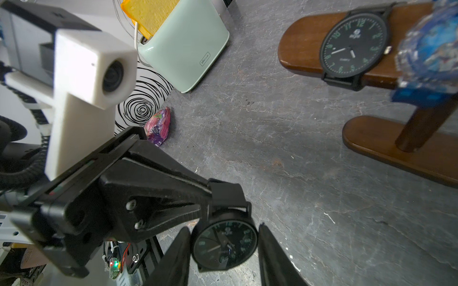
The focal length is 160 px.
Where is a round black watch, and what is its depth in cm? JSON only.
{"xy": [355, 45], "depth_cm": 11.3}
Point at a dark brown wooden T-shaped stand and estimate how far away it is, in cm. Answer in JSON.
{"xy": [409, 146], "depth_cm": 17.2}
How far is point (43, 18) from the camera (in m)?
0.068
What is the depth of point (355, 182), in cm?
20.7
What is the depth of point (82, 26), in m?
0.080
